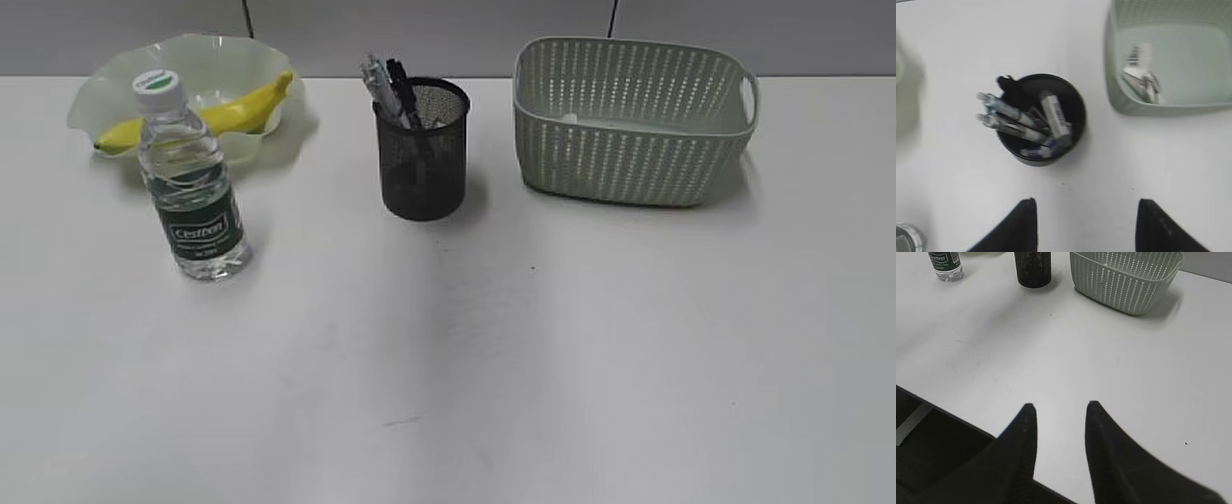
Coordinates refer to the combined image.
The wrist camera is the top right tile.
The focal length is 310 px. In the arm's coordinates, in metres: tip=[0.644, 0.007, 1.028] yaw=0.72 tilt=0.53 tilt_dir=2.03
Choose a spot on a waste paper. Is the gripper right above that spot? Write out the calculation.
Waste paper: pixel (1142, 74)
Going straight down, the gripper lands at: (1050, 198)
Offset right in the image ≈ 0.116 m
Offset up in the image ≈ 0.159 m
Image right, in the arm's axes = (cos(yaw), sin(yaw)) = (cos(0.72), sin(0.72)) = (0.752, 0.659)
Image up, in the arm's axes = (-sin(yaw), cos(yaw)) = (-0.659, 0.752)
Move = offset right × image right + offset up × image up = 0.116 × (0.752, 0.659) + 0.159 × (-0.659, 0.752) = (-0.018, 0.196) m
Goal = tip + move = (0.644, 0.007) + (-0.018, 0.196) = (0.626, 0.203) m
Distance to move = √((-0.018)² + 0.196²) = 0.197 m
Lined up (within 0.02 m)? 0.197 ≥ 0.02, so no
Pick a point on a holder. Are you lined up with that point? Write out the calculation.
Holder: pixel (1041, 119)
Going straight down, the gripper lands at: (1050, 198)
Offset right in the image ≈ -0.015 m
Offset up in the image ≈ 0.083 m
Image right, in the arm's axes = (cos(yaw), sin(yaw)) = (cos(0.72), sin(0.72)) = (0.752, 0.659)
Image up, in the arm's axes = (-sin(yaw), cos(yaw)) = (-0.659, 0.752)
Move = offset right × image right + offset up × image up = -0.015 × (0.752, 0.659) + 0.083 × (-0.659, 0.752) = (-0.066, 0.053) m
Goal = tip + move = (0.644, 0.007) + (-0.066, 0.053) = (0.578, 0.060) m
Distance to move = √((-0.066)² + 0.053²) = 0.085 m
Lined up (within 0.02 m)? 0.085 ≥ 0.02, so no
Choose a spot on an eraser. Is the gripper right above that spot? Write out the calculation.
Eraser: pixel (1053, 114)
Going straight down, the gripper lands at: (1050, 198)
Offset right in the image ≈ -0.003 m
Offset up in the image ≈ 0.084 m
Image right, in the arm's axes = (cos(yaw), sin(yaw)) = (cos(0.72), sin(0.72)) = (0.752, 0.659)
Image up, in the arm's axes = (-sin(yaw), cos(yaw)) = (-0.659, 0.752)
Move = offset right × image right + offset up × image up = -0.003 × (0.752, 0.659) + 0.084 × (-0.659, 0.752) = (-0.058, 0.061) m
Goal = tip + move = (0.644, 0.007) + (-0.058, 0.061) = (0.586, 0.068) m
Distance to move = √((-0.058)² + 0.061²) = 0.084 m
Lined up (within 0.02 m)? 0.084 ≥ 0.02, so no
